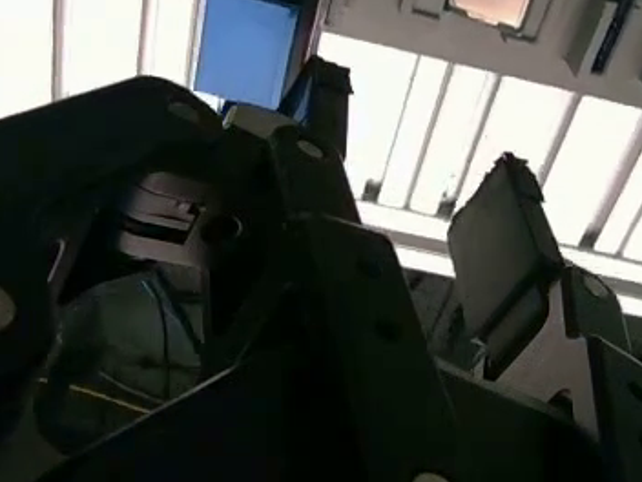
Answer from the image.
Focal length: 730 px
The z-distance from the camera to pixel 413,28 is 31.1 centimeters.
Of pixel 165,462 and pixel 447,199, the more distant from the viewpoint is pixel 447,199.
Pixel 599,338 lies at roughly 9.9 centimeters from the camera.
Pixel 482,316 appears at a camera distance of 12.9 centimeters.
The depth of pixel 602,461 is 8.0 centimeters.
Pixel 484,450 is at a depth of 8.1 centimeters.
